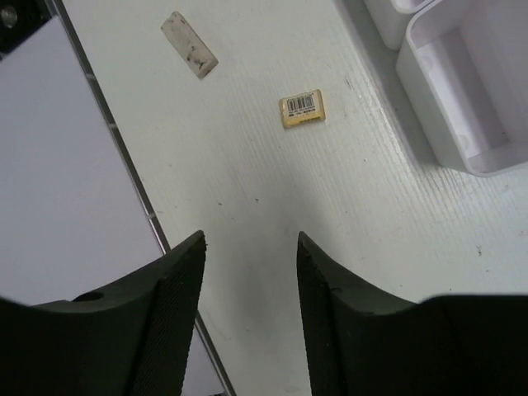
true width of the grey-white flat block at (x=189, y=44) - 0.9 inches
the grey-white flat block at (x=189, y=44) z-depth - 10.6 inches
approx. length of the grey-white flat block at (x=189, y=44) - 2.2 inches
camera depth of the tiny beige eraser at (x=302, y=108) - 9.8 inches
